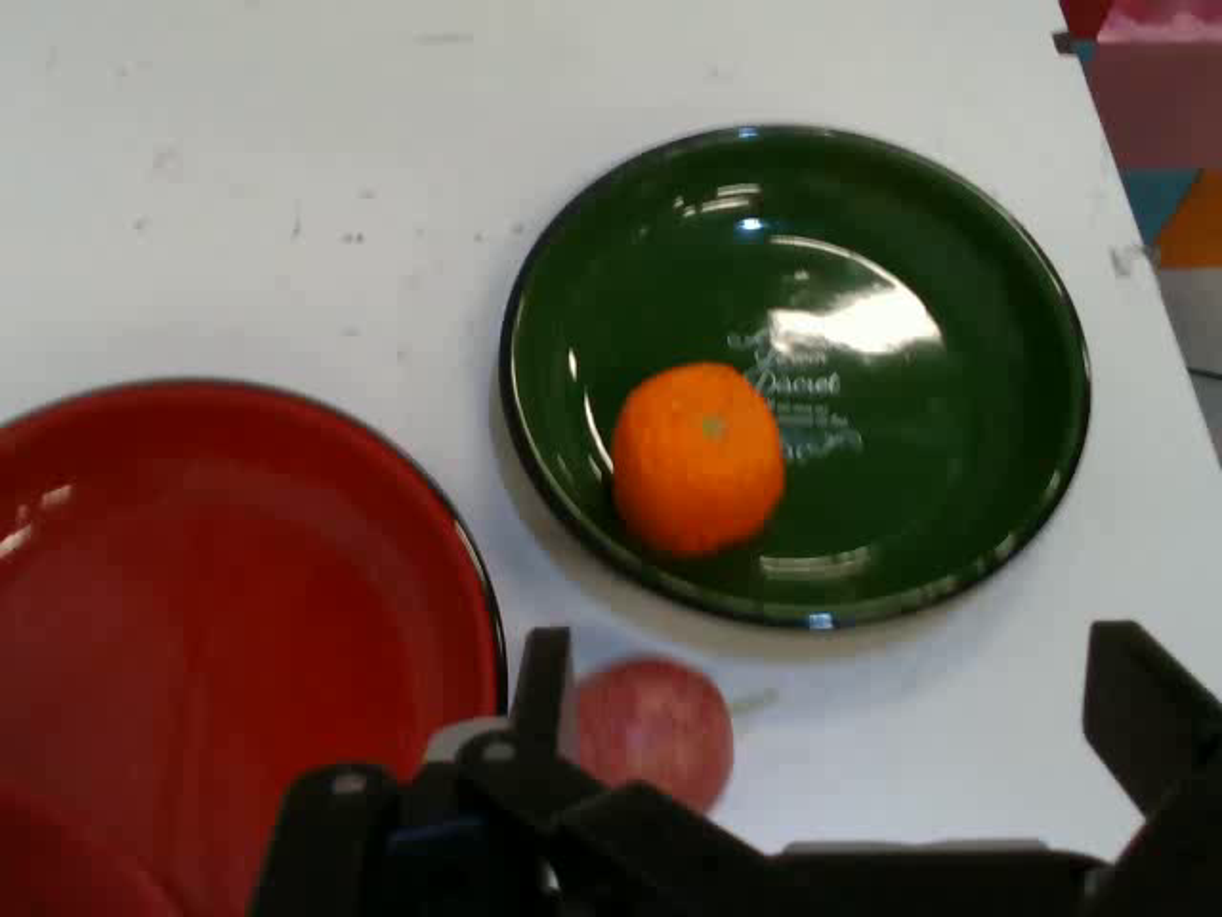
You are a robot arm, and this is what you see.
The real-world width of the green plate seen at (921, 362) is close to 222 mm.
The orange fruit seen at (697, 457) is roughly 60 mm across.
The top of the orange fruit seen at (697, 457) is 49 mm above the table.
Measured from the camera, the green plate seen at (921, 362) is 475 mm away.
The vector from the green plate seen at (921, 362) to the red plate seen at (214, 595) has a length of 291 mm.
